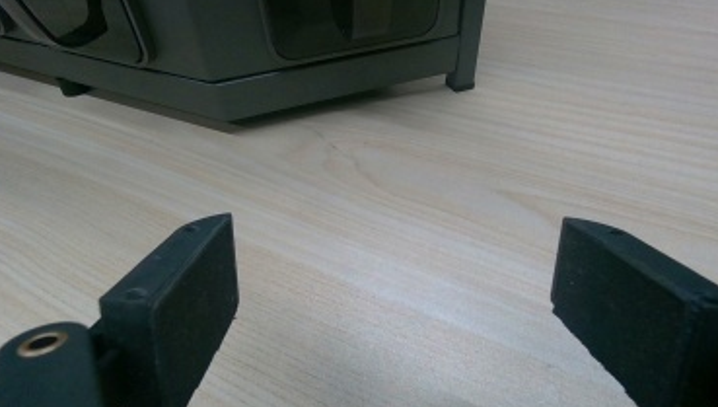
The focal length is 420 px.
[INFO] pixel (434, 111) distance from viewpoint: 8.9 in
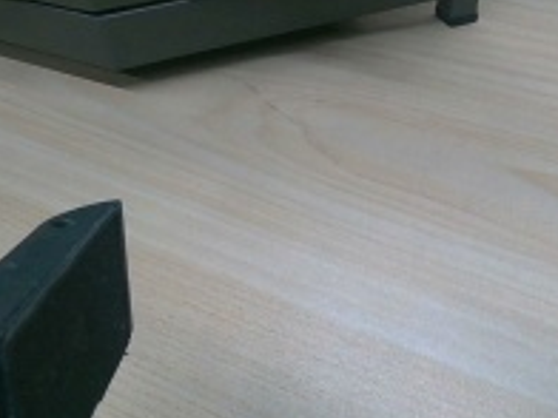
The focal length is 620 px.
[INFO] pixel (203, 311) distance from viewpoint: 5.8 in
